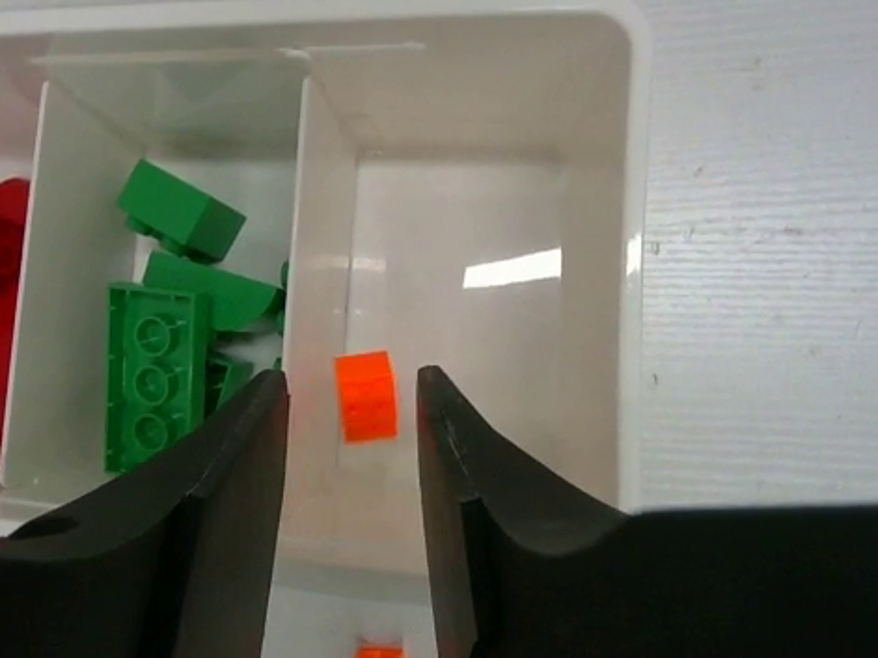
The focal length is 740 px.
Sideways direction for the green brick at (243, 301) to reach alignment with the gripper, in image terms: right.
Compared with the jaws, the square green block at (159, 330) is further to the left in the image.
